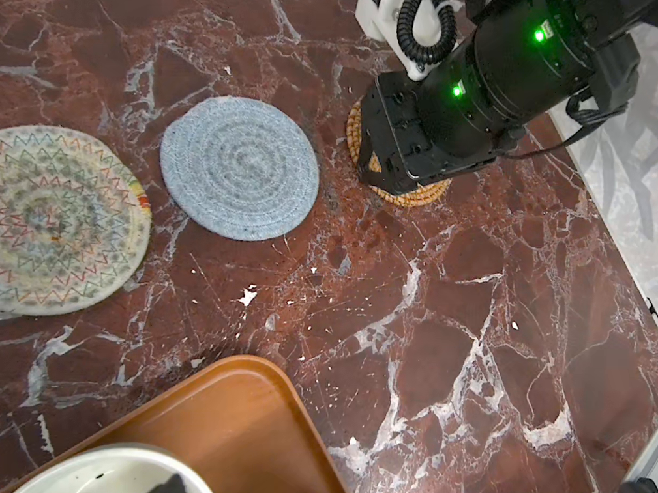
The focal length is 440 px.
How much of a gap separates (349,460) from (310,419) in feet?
0.15

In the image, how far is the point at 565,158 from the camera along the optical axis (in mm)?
479

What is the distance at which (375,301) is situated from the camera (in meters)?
0.35

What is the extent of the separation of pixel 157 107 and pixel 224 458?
224mm

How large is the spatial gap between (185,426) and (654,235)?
21.93 inches

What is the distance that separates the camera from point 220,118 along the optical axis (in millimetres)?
337

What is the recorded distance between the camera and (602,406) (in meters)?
0.40

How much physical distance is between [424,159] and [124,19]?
23.3 cm

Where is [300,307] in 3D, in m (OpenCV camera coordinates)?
(-0.018, 0.042, 0.325)

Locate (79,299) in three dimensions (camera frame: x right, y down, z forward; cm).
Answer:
(-13.8, 2.9, 27.4)

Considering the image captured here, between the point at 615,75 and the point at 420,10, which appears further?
the point at 420,10

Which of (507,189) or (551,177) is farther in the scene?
(551,177)

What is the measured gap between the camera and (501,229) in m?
0.41

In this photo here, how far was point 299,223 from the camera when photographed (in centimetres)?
33.6

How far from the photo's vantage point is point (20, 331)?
0.27m

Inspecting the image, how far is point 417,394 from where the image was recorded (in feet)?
1.10

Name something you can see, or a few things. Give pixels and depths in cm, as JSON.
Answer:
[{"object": "cream woven coaster", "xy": [34, 219], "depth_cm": 28.1}]

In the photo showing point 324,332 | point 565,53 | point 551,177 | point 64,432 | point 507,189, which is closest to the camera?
point 565,53
